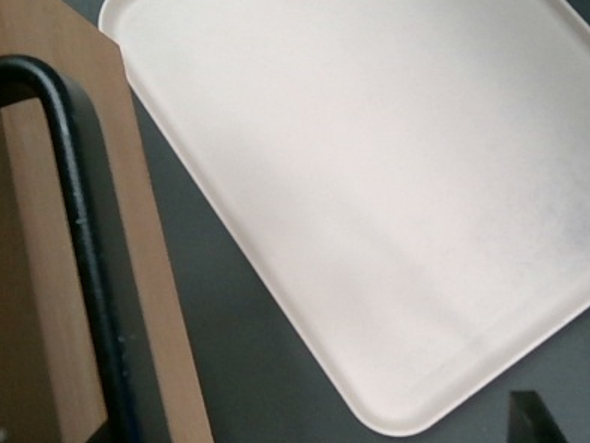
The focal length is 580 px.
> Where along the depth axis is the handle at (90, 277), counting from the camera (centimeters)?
About 14.3 cm
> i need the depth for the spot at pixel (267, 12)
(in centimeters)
About 43.0 cm
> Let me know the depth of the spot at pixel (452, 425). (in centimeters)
About 36.9 cm
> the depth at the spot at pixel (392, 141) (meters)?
About 0.396 m
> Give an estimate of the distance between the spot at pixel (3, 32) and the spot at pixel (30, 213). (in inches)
About 2.8 in
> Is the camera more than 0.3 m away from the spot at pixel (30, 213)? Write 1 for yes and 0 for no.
0
